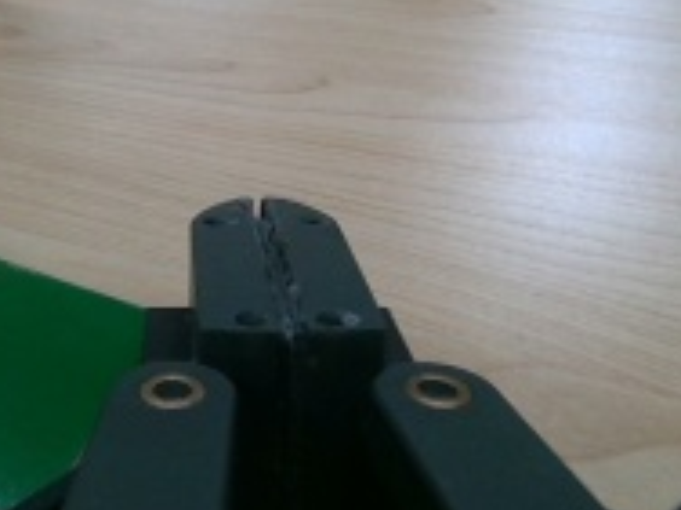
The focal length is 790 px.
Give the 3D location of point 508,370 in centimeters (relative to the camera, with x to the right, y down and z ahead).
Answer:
(3.6, 2.5, 18.6)

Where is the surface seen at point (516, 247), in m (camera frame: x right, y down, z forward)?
(0.044, -0.002, 0.213)

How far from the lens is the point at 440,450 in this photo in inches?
2.63

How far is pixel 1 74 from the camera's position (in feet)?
0.84

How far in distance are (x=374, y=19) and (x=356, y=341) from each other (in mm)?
232

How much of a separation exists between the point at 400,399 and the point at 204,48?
0.731 ft

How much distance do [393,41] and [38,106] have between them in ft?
0.41

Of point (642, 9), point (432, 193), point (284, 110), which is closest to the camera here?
point (432, 193)

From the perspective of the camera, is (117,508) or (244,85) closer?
(117,508)

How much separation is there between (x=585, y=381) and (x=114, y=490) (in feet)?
0.48

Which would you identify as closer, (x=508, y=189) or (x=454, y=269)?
(x=454, y=269)

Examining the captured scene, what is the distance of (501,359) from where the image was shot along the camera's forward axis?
7.38 inches

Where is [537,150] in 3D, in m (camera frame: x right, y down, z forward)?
(0.056, -0.031, 0.241)

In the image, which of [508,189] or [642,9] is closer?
[508,189]

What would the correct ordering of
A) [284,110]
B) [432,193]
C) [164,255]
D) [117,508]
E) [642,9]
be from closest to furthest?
[117,508] → [164,255] → [432,193] → [284,110] → [642,9]

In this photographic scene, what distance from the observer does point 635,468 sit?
0.17 meters

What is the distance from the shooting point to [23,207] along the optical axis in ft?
0.69

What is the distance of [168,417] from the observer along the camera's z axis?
0.221ft

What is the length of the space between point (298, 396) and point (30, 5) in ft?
0.87

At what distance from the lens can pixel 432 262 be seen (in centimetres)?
20.7

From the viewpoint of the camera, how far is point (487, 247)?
8.36 inches

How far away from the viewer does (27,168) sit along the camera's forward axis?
0.22 m

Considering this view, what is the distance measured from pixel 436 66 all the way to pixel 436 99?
0.059ft
